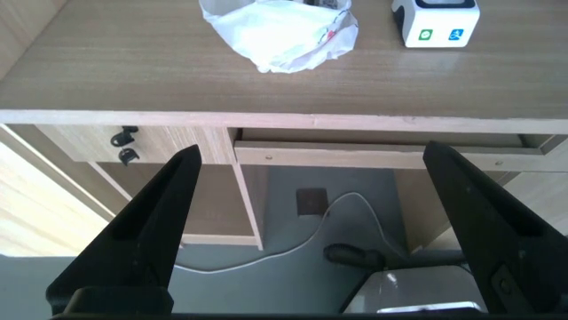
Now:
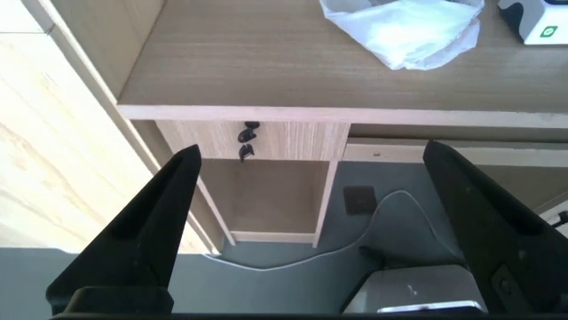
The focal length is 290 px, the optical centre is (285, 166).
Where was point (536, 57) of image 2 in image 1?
[416, 60]
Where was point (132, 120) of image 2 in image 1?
[9, 125]
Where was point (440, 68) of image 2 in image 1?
[312, 70]
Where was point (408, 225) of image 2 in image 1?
[356, 227]
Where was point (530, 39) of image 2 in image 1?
[409, 42]
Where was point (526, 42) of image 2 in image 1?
[407, 45]
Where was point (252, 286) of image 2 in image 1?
[195, 288]
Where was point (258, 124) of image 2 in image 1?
[137, 129]
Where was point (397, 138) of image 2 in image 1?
[288, 141]
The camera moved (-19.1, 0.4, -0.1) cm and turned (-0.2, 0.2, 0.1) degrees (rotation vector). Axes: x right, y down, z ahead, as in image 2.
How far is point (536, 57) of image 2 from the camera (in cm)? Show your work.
Same point in image 1: (416, 60)
Lens distortion: small
Without the rotation = (416, 60) rotated by (0.2, -0.2, -0.1) degrees = (415, 59)
Disparity in x = 415 - 536 = -121 px
Pixels from centre = 415 - 285 = 130 px
Depth = (focal length × move right - pixels from centre × move ahead) / disparity = (290 × (-19.1) - 130 × (-0.1)) / (-121) = (-5539 - (-13)) / (-121) = -5526 / (-121) = 45.7 cm
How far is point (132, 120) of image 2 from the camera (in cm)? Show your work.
Same point in image 1: (9, 125)
Lens distortion: too large to triangulate
Depth by eye ≈ 42.8 cm
